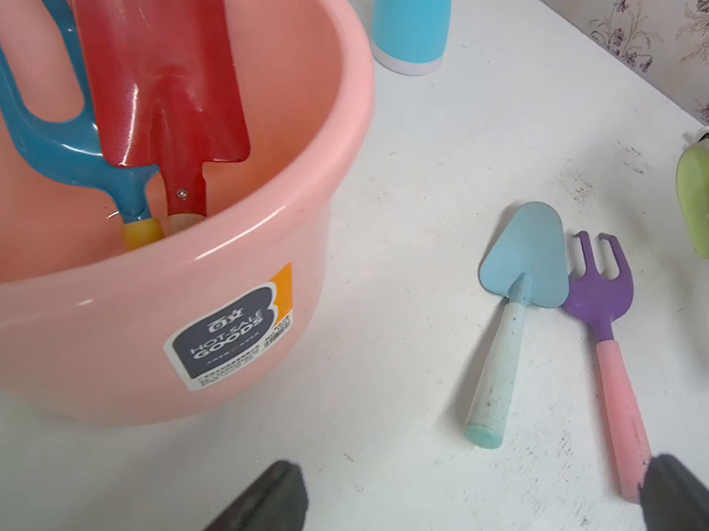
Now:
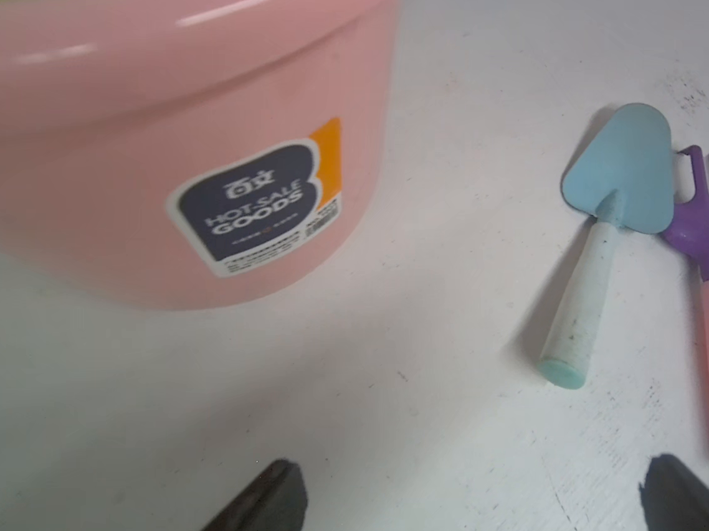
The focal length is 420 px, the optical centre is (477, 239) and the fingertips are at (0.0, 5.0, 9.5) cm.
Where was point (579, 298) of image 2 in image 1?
[494, 369]
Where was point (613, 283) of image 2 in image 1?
[525, 353]
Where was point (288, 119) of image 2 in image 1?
[256, 275]
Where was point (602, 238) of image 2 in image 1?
[512, 316]
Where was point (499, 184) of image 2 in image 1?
[426, 278]
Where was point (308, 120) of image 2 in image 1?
[270, 271]
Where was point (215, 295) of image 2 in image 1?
[187, 406]
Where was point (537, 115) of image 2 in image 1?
[455, 216]
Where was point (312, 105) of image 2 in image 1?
[273, 262]
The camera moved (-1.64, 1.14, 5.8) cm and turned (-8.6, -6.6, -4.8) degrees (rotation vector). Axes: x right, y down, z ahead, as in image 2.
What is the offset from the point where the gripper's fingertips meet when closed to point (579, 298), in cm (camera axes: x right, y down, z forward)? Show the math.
Match in image 1: (494, 369)
Lens distortion: small
With the camera's turn undone = (494, 369) rotated by (8.6, 6.6, 4.8) degrees = (533, 306)
Disparity in x = 533 − 579 = -46 px
Pixels from centre = 533 − 477 = 56 px
Depth = (focal length × move right − pixels from centre × move ahead) / disparity = (420 × (-1.64) − 56 × 5.8) / (-46) = (-688.8 − 324.8) / (-46) = -1013.6 / (-46) = 22.0 cm
Right of the camera ≈ 5.4 cm
Down from the camera ≈ 2.9 cm
From the fingertips = (right, down, depth) − fingertips = (5.4, 2.9, 22.0) − (0.0, 5.0, 9.5) = (5.4, -2.1, 12.5) cm
Would the fingertips close on that exact spot? no
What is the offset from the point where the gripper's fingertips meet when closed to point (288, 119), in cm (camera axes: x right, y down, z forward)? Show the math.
Match in image 1: (256, 275)
Lens distortion: small, but non-square pixels can throw off triangulation
Depth by eye ≈ 11.0 cm
Right of the camera ≈ -4.9 cm
Down from the camera ≈ -3.0 cm
From the fingertips = (right, down, depth) − fingertips = (-4.9, -3.0, 11.0) − (0.0, 5.0, 9.5) = (-4.9, -8.0, 1.5) cm
Would the fingertips close on that exact spot? no
